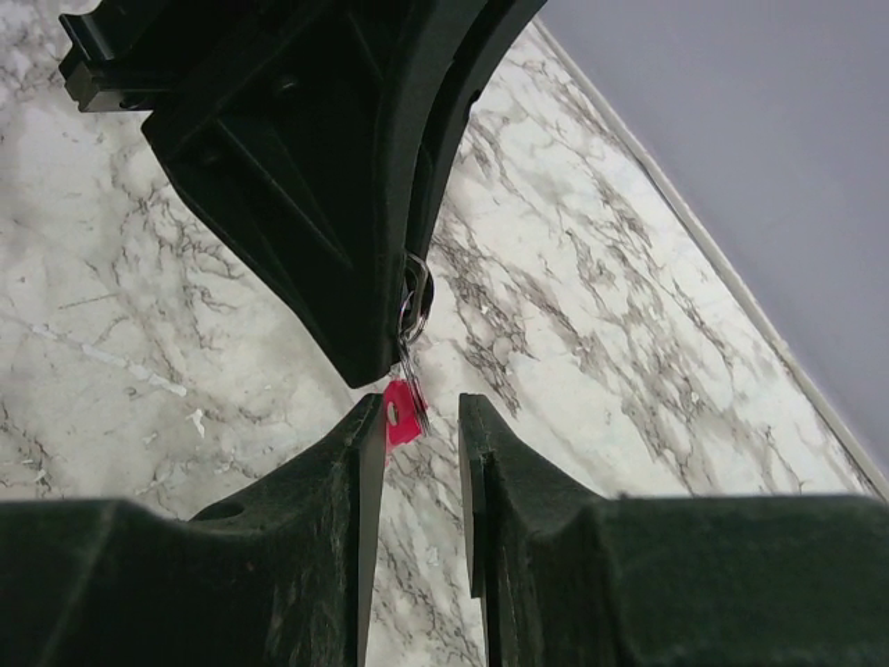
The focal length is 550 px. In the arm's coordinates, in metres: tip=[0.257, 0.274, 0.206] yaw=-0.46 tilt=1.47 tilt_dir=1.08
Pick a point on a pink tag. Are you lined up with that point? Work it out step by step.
Pink tag: pixel (403, 424)
Going straight down, the gripper lands at: (395, 435)
Gap right in the image ≈ 0.002 m
Gap up in the image ≈ 0.004 m
Image right, in the arm's axes = (cos(yaw), sin(yaw)) = (cos(-0.46), sin(-0.46)) = (0.896, -0.444)
Image up, in the arm's axes = (-sin(yaw), cos(yaw)) = (0.444, 0.896)
Move = gap right × image right + gap up × image up = 0.002 × (0.896, -0.444) + 0.004 × (0.444, 0.896) = (0.004, 0.003) m
Target = tip + move = (0.257, 0.274) + (0.004, 0.003) = (0.261, 0.277) m
Length of the move = √(0.004² + 0.003²) = 0.005 m
Lined up (within 0.02 m)? 0.005 < 0.02, so yes
